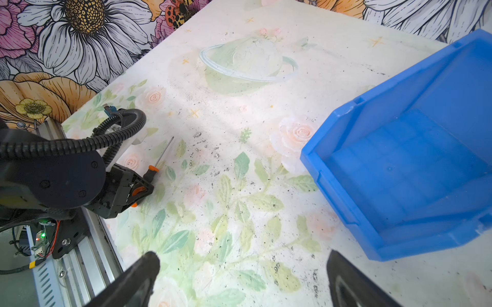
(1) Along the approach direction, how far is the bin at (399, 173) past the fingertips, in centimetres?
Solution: About 15.8 centimetres
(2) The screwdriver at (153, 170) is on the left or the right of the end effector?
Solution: Left
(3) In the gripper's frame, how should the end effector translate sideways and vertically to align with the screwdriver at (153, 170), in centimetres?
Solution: Left 17.6 centimetres / down 8.6 centimetres
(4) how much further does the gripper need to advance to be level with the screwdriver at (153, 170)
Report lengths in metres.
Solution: About 0.242 metres
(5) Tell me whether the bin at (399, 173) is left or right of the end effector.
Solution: Right
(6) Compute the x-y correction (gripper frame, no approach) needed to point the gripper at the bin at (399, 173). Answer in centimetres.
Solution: Right 23.9 centimetres / down 4.4 centimetres
